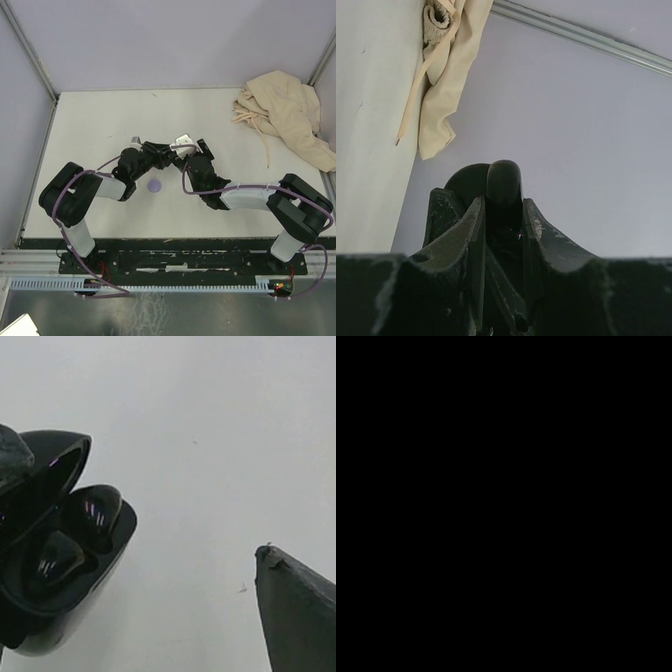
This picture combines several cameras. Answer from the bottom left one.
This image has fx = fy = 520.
* **distance camera to the black charging case at (34,624) (centimeters):** 11.0
* **pixel (230,355) depth (centimeters):** 42.5
* **spatial distance pixel (147,613) to pixel (184,405) (centimeters):** 15.9
* **pixel (230,355) to the black charging case at (34,624) dist (centimeters):** 35.7
